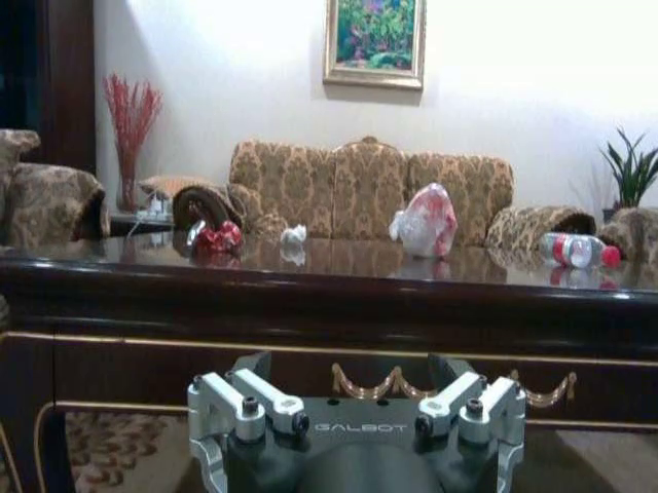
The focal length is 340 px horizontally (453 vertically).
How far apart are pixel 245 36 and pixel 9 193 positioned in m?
1.854

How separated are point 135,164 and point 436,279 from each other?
2.587m

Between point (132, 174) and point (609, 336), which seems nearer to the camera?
point (609, 336)

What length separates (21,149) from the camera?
3.992 feet

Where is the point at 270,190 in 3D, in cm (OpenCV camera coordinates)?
(-43.2, -30.1, 232.0)

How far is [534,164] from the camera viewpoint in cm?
269.3

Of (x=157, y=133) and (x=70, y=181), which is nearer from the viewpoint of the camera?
(x=70, y=181)

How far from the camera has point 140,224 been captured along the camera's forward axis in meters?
1.821

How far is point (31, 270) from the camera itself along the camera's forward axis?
0.543m

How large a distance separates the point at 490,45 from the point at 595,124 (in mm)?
986

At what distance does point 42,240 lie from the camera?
1175 mm

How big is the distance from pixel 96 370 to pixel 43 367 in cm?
9.0

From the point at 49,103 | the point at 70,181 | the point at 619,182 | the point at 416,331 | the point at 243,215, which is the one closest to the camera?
the point at 416,331

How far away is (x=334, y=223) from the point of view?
2329 millimetres

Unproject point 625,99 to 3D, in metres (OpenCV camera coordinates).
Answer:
(2.356, -0.899, 2.677)

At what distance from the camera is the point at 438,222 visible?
827 millimetres

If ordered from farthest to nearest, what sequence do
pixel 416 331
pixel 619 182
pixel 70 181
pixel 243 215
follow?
pixel 619 182 > pixel 243 215 > pixel 70 181 > pixel 416 331

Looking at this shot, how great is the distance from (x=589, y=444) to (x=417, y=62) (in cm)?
223.0

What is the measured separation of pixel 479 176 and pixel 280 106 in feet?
5.093

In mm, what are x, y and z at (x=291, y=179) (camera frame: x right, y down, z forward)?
(-292, -363, 2344)

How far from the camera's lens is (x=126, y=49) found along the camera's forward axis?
2584mm

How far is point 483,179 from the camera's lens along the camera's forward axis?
2.359 meters

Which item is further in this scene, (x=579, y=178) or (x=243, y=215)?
(x=579, y=178)
